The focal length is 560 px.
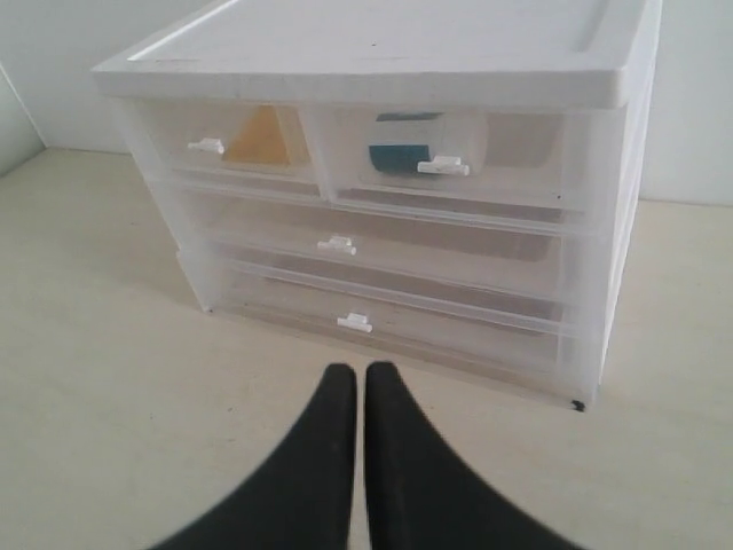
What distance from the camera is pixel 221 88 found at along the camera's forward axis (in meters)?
0.358

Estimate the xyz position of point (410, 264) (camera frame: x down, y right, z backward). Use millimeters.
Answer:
(10, 33, -392)

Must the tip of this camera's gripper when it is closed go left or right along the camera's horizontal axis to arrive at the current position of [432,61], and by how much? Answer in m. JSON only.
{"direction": "right", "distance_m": 0.037}

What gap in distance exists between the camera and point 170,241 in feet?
2.174

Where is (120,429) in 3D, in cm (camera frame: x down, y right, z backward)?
(14.2, -19.3, -45.3)

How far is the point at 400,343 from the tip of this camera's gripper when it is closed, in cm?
33.0

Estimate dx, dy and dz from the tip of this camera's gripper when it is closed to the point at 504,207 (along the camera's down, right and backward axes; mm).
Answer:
(-57, 83, -209)

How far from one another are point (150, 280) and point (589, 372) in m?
0.447

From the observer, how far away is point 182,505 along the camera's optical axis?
1.276ft

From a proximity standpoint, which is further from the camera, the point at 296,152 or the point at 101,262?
the point at 101,262

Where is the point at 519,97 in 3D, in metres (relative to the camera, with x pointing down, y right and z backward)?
(-0.073, 0.075, -0.274)

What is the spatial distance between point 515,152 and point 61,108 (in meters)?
0.796

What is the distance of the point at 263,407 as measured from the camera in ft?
1.449

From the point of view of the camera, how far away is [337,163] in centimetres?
36.7

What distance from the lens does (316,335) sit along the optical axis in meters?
0.491

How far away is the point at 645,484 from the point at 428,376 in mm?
156

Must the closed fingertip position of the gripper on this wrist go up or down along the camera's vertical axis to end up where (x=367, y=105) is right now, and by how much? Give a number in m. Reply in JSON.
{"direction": "up", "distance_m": 0.114}

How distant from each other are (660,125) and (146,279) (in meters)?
0.524

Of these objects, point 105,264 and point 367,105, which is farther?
point 105,264

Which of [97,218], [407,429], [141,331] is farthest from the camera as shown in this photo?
[97,218]

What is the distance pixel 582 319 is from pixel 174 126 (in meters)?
0.310

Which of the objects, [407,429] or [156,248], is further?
[156,248]

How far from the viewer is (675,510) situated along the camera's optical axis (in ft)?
1.063

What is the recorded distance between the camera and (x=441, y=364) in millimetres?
437

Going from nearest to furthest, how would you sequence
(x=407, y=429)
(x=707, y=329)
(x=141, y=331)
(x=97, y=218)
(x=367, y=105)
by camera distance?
(x=407, y=429)
(x=367, y=105)
(x=707, y=329)
(x=141, y=331)
(x=97, y=218)

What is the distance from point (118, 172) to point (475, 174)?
685 millimetres

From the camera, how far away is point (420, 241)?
0.376 meters
